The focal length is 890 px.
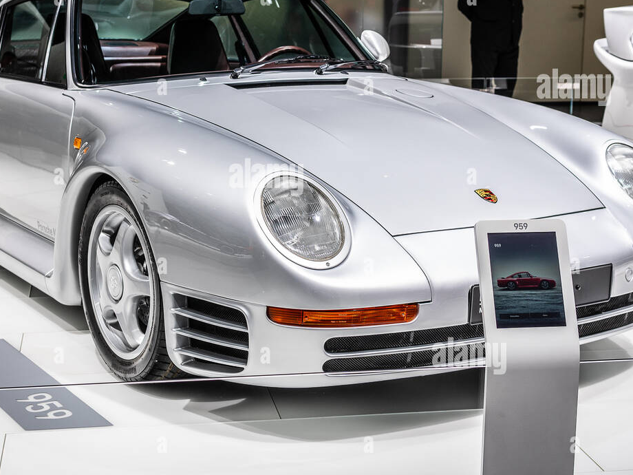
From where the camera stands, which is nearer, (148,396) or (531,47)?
(148,396)

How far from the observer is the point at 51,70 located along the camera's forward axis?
3.22 meters

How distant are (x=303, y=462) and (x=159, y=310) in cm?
68

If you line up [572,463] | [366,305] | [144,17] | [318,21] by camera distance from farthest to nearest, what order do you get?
1. [144,17]
2. [318,21]
3. [366,305]
4. [572,463]

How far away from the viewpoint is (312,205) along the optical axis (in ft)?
7.40

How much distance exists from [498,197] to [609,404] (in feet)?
2.77

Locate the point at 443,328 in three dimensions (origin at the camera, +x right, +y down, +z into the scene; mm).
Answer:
(310, 221, 2216)

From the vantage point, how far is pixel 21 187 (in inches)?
128

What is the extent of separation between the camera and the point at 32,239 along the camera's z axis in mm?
3209

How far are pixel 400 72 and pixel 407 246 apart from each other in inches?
299

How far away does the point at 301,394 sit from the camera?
2.50 meters

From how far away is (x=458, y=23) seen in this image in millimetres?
10693

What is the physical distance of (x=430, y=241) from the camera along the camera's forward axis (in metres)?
2.27

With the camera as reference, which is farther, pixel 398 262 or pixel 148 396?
pixel 398 262

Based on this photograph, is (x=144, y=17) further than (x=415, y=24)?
No

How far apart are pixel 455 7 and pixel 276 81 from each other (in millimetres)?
8179

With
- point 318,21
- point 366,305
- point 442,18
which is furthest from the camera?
point 442,18

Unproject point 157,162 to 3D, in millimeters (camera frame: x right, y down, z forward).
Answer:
(-433, -204, 2416)

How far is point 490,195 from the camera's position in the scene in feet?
8.07

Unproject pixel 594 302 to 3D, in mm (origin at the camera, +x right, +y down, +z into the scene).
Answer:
(728, 170, 2403)

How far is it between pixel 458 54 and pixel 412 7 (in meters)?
1.72

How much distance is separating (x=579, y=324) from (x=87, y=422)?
131 cm

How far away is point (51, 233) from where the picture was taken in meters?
3.09
